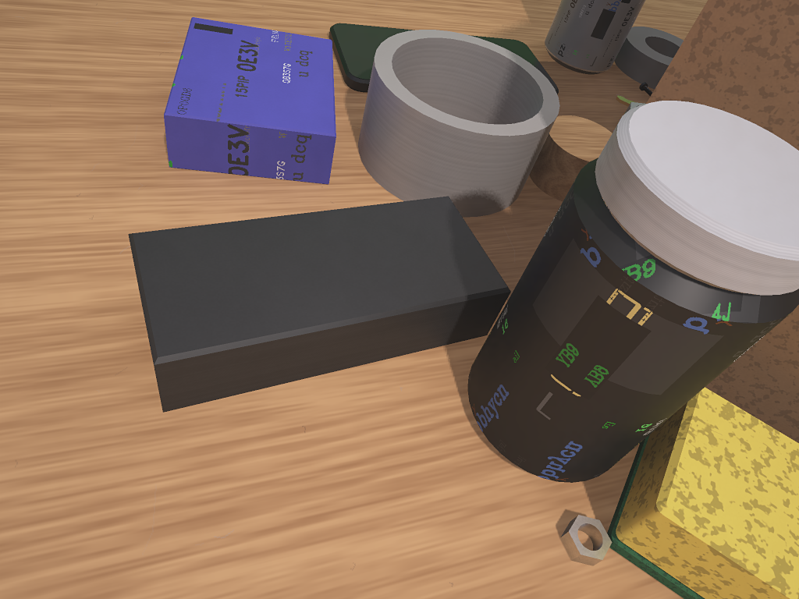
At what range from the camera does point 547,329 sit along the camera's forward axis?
0.160 metres

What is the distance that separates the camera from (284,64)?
288 mm

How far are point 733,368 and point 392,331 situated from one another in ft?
0.442

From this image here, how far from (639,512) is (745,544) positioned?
2.8 centimetres

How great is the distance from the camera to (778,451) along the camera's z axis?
0.190 meters

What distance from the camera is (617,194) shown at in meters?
0.133

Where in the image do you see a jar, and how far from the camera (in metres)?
(641, 288), 0.132 metres

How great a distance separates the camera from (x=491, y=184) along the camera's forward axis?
0.274 metres

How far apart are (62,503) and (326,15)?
34.3 cm

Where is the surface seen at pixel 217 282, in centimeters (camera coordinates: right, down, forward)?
(-6.0, -0.5, 18.9)

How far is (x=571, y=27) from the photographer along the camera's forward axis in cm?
40.1

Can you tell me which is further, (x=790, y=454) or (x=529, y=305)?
(x=790, y=454)

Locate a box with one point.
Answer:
[252, 104]

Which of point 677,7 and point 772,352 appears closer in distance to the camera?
point 772,352

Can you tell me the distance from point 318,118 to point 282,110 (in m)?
0.017

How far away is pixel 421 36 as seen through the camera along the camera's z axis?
0.297 meters

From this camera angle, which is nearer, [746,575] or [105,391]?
[746,575]

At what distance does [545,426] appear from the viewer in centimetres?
17.8

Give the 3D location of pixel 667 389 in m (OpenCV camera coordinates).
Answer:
(0.071, 0.024, 0.152)
